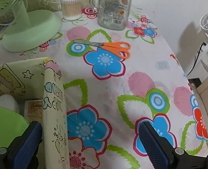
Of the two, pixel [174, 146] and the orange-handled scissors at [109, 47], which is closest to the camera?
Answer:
Pixel [174, 146], I think.
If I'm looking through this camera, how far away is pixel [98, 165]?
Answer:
17 cm, roughly.
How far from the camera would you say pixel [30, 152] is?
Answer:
The camera is 8 cm from pixel [30, 152].
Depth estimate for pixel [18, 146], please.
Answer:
That's 7 cm.
